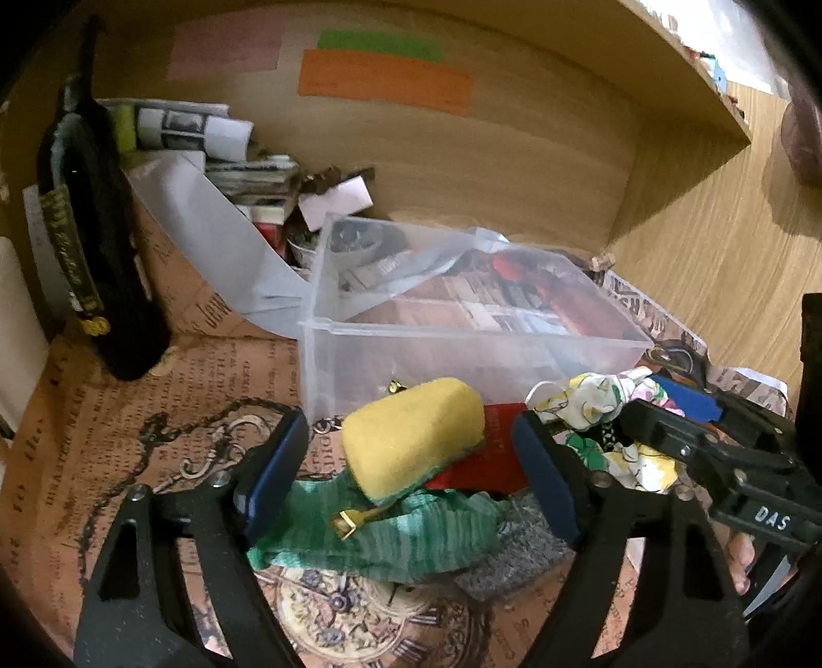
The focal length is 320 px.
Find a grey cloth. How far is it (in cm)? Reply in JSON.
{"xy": [514, 560], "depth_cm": 10.4}
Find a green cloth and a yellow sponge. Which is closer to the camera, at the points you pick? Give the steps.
Green cloth: at (405, 534), depth ≈ 9.6 cm
Yellow sponge: at (413, 429), depth ≈ 11.6 cm
Comparison: 9.6 < 11.6
Answer: green cloth
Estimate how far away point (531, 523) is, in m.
0.11
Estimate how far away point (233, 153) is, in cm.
20.0
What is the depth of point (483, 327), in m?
0.30
